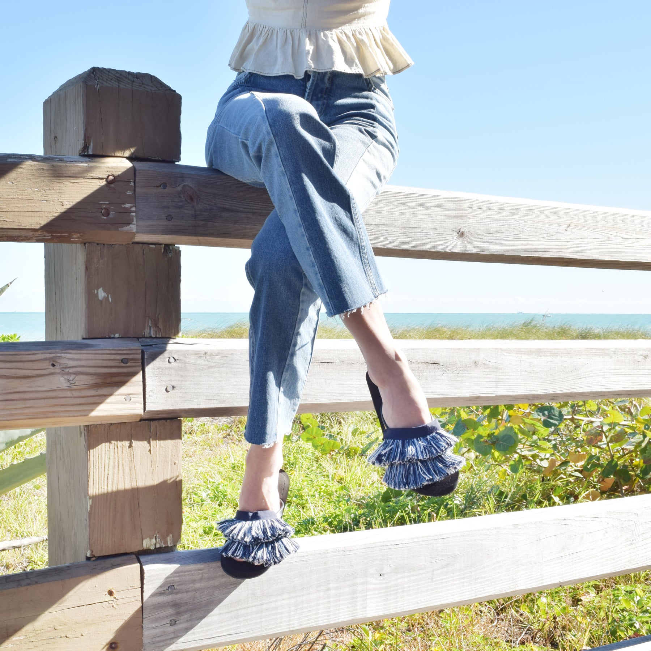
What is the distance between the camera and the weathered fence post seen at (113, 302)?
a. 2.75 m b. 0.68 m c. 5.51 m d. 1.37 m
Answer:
d.
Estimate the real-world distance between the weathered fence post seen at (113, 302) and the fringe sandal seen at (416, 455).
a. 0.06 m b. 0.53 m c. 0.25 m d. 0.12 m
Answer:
b.
